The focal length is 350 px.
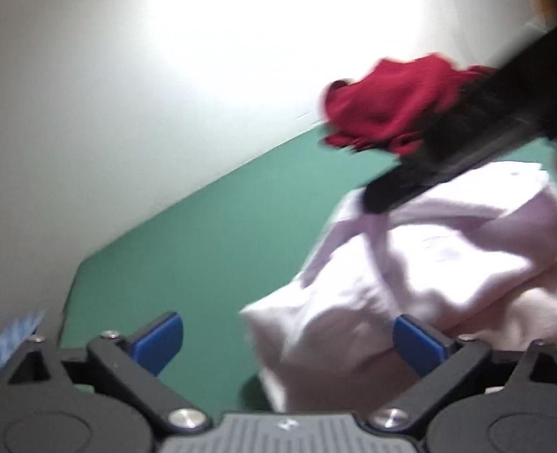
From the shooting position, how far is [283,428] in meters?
0.05

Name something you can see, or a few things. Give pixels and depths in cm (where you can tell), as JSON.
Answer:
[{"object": "pale pink garment", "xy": [434, 276]}, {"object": "red garment", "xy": [378, 108], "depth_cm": 50.0}, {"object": "wall", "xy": [93, 61], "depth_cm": 52.5}, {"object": "green counter", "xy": [196, 248], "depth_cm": 45.0}]

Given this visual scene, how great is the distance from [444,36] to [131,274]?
96.6 cm

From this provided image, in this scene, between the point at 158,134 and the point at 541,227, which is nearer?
the point at 541,227

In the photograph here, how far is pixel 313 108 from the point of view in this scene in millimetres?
729

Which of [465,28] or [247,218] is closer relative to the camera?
[247,218]

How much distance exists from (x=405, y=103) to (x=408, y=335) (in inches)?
16.67

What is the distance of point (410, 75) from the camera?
46.8 centimetres

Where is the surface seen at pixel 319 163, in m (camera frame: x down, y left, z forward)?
(-0.098, -0.064, 0.532)

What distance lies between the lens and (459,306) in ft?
0.52

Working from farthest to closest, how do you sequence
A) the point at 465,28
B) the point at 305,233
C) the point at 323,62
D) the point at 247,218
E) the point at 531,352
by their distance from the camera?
the point at 465,28 > the point at 323,62 > the point at 247,218 > the point at 305,233 > the point at 531,352

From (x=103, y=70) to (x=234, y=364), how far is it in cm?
56.7

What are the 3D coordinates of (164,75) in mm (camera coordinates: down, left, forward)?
(-284, 218, 591)

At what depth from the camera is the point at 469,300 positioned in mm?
159

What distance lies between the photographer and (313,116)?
0.73 metres

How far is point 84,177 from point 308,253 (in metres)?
0.48

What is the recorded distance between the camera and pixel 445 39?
0.80 metres

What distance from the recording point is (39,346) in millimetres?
78
